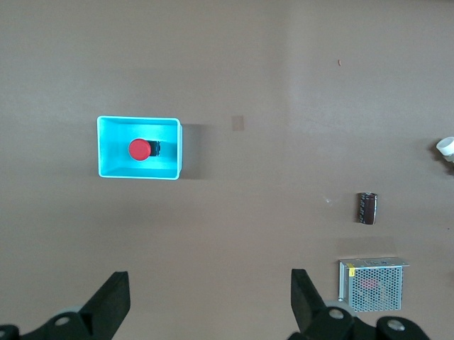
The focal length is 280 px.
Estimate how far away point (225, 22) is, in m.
0.521
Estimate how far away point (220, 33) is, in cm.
52.4
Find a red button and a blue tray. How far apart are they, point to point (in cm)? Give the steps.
Red button: pixel (139, 146), depth ~ 48.1 cm
Blue tray: pixel (117, 131), depth ~ 54.7 cm
Offset across the image ~ 7.6 cm
Depth offset = 54.7 - 48.1 = 6.6 cm
Straight-line distance = sqrt(offset across the image**2 + depth offset**2) = sqrt(7.6**2 + 6.6**2) = 10.1 cm
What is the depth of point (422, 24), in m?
0.522
